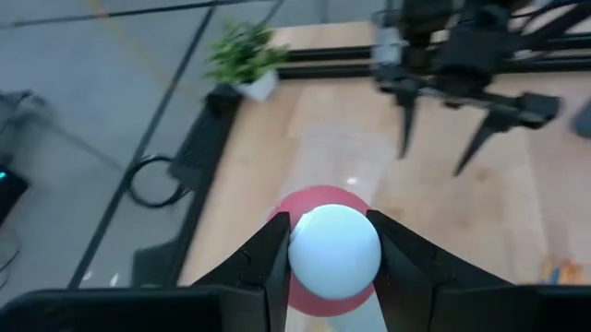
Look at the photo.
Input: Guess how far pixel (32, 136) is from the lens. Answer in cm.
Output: Approximately 224.9 cm
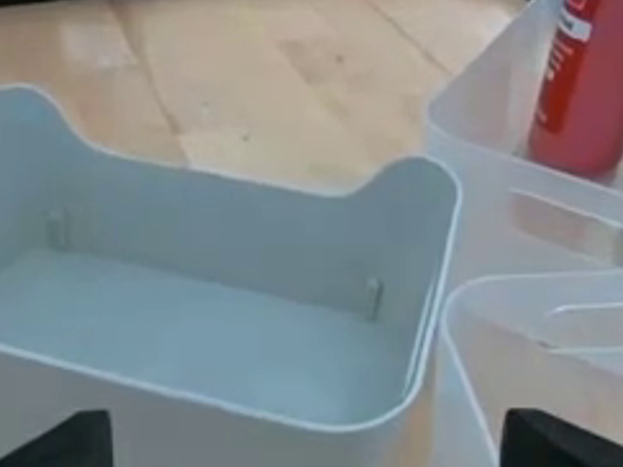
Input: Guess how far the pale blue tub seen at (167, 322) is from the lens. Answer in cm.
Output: Approximately 34.3 cm
